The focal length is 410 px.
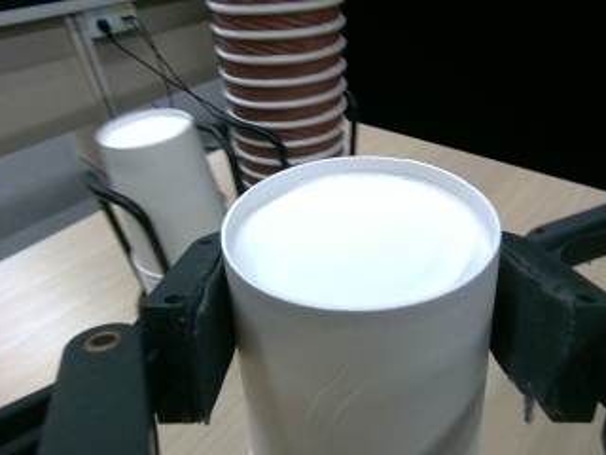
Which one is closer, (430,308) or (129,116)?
(430,308)

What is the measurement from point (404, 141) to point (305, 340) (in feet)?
1.551

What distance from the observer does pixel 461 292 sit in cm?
6.9

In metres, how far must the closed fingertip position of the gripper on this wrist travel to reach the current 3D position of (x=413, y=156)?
0.391

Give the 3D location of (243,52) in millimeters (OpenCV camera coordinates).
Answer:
(-37, -109, 257)

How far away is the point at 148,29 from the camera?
1471 mm

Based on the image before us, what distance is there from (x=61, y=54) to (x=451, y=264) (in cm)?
157.6

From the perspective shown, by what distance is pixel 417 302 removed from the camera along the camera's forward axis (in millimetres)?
66

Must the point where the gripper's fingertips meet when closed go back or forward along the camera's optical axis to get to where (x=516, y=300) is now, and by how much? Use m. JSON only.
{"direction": "back", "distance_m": 0.031}

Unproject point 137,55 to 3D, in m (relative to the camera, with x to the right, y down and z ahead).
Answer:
(-0.579, -0.602, 1.471)

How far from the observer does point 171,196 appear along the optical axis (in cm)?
24.4

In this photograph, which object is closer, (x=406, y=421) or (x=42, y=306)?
(x=406, y=421)

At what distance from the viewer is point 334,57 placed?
26.9cm

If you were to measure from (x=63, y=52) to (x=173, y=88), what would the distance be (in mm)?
384

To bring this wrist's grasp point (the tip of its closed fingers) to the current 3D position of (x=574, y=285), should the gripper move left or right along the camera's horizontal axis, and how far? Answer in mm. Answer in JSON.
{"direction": "right", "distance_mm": 33}

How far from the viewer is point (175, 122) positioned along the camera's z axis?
0.247m

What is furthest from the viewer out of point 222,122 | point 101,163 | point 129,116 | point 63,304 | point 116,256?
point 101,163

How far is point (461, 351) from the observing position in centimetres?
7.5

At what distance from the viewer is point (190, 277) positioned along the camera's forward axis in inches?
3.21

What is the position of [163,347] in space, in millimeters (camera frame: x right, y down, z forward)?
(-24, 21, 74)

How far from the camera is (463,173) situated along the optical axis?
438 mm

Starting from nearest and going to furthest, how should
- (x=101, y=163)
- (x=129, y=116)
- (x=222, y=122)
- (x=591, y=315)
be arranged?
(x=591, y=315) < (x=129, y=116) < (x=222, y=122) < (x=101, y=163)

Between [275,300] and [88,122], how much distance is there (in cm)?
162.5

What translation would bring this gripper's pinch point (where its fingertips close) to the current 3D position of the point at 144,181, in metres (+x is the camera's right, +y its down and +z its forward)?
(-0.104, -0.034, 0.123)

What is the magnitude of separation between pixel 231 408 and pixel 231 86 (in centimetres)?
20.9

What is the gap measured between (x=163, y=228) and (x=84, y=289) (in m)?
0.154

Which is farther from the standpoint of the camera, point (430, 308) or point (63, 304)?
point (63, 304)
